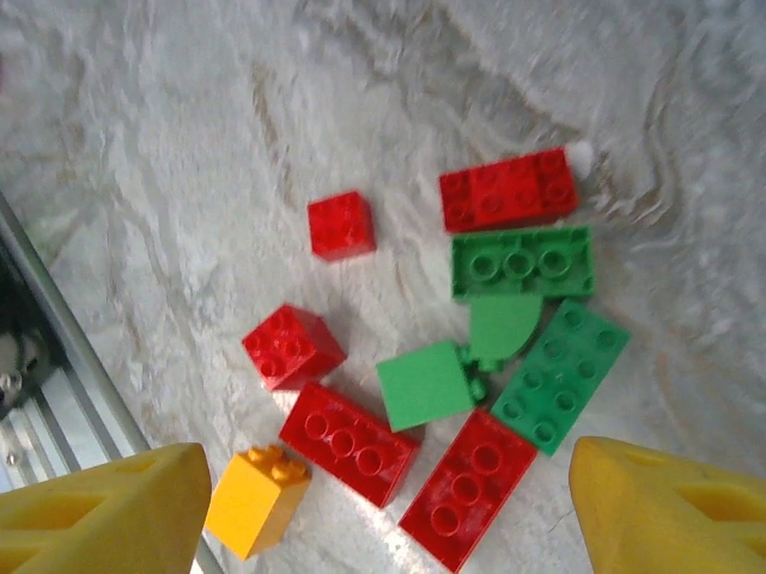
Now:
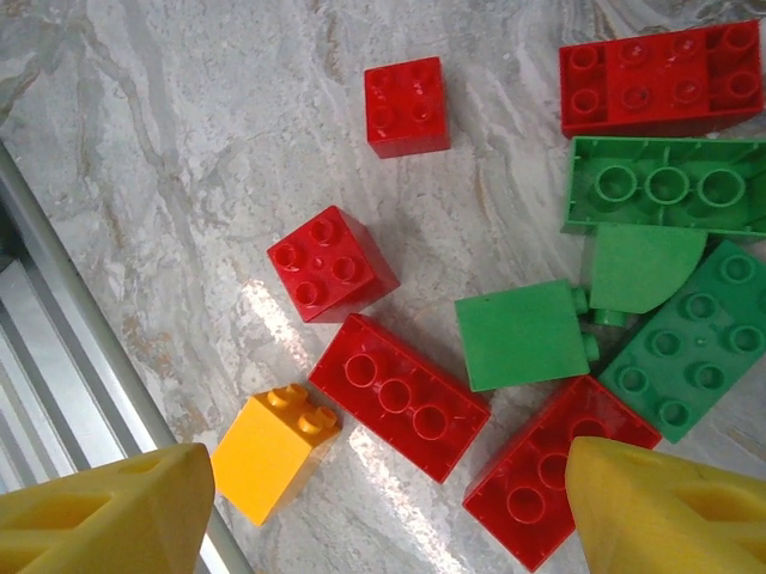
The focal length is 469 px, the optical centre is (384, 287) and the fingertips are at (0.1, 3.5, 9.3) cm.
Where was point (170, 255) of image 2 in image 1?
[176, 352]
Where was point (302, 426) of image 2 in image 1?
[274, 474]
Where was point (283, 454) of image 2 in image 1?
[261, 498]
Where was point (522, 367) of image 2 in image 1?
[426, 409]
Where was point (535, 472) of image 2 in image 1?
[450, 492]
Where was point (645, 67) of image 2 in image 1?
[494, 184]
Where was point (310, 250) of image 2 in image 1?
[269, 336]
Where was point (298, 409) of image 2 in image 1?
[272, 462]
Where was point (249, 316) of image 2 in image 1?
[237, 394]
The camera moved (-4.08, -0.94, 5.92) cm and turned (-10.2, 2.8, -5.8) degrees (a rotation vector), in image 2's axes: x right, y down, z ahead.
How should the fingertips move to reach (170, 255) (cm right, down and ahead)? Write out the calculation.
Match in image 1: (176, 352)
Lens distortion: small
Without the rotation = (176, 352) rotated by (10.2, -2.8, 5.8) degrees = (148, 246)
Shift in x = 148 - 170 = -22 px
Pixels from centre = 148 - 384 = -236 px
Depth = (focal length × move right - pixels from centre × move ahead) / shift = (469 × (-4.08) - (-236) × 5.92) / (-22) = (-1913.52 - (-1397.12)) / (-22) = -516.4 / (-22) = 23.5 cm
Right of the camera = (x - centre x) × depth / focal length = (170 - 384) × 23.5 / 469 = -10.7 cm
Down from the camera = (y - centre y) × depth / focal length = (255 - 287) × 23.5 / 469 = -1.6 cm
From the fingertips = (right, down, depth) - fingertips = (-10.7, -1.6, 23.5) - (0.1, 3.5, 9.3) = (-10.8, -5.1, 14.2) cm
Between the fingers? no
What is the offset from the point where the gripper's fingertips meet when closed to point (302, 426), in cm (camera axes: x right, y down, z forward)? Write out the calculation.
Match in image 1: (274, 474)
Lens distortion: small
Without the rotation = (274, 474) rotated by (10.2, -2.8, 5.8) degrees = (242, 372)
Shift in x = 242 - 302 = -60 px
Pixels from centre = 242 - 384 = -142 px
Depth = (focal length × move right - pixels from centre × move ahead) / shift = (469 × (-4.08) - (-142) × 5.92) / (-60) = (-1913.52 - (-840.64)) / (-60) = -1072.88 / (-60) = 17.9 cm
Right of the camera = (x - centre x) × depth / focal length = (302 - 384) × 17.9 / 469 = -3.1 cm
Down from the camera = (y - centre y) × depth / focal length = (426 - 287) × 17.9 / 469 = 5.3 cm
From the fingertips = (right, down, depth) - fingertips = (-3.1, 5.3, 17.9) - (0.1, 3.5, 9.3) = (-3.2, 1.8, 8.6) cm
Between the fingers? no
